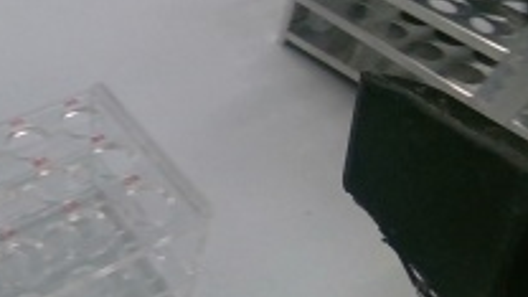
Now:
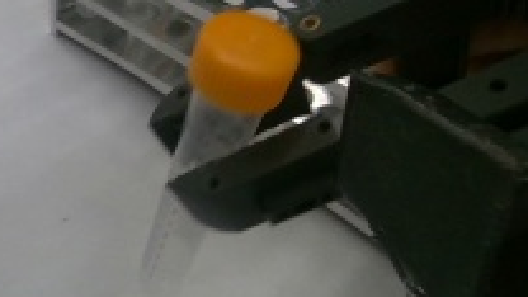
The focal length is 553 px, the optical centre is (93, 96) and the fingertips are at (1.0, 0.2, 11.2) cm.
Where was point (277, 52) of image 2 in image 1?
out of view
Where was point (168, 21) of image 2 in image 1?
[414, 41]
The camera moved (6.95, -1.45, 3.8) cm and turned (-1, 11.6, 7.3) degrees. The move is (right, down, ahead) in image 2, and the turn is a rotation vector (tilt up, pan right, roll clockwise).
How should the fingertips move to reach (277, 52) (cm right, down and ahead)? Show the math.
Match in image 1: out of view, so can't triangulate
Depth by eye ~ 11.1 cm
Right of the camera = (x - centre x) * depth / focal length = (277 - 93) * 11.1 / 553 = 3.7 cm
Down from the camera = (y - centre y) * depth / focal length = (52 - 96) * 11.1 / 553 = -0.9 cm
From the fingertips = (right, down, depth) - fingertips = (3.7, -0.9, 11.1) - (1.0, 0.2, 11.2) = (2.7, -1.1, -0.1) cm
Between the fingers? maybe
